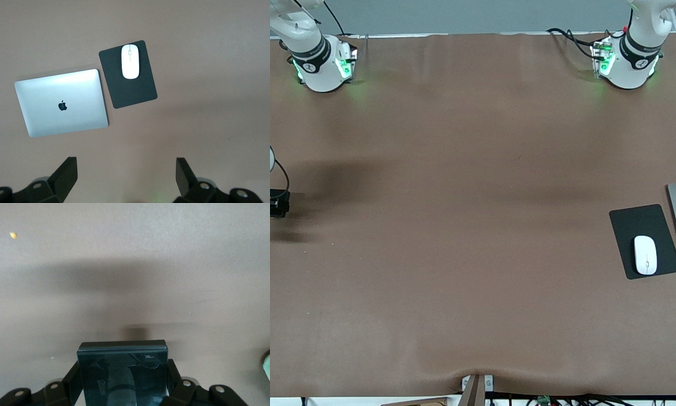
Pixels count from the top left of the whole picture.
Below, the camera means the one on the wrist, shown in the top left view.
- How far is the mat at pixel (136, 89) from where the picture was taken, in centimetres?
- Estimated at 60.4 cm.
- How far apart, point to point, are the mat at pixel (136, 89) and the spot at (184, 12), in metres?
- approx 0.303 m
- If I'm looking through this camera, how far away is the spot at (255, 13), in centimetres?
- About 55.2 cm.
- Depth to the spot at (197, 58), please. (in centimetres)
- It's 58.1 cm away.
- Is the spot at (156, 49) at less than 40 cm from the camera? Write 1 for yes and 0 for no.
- 0
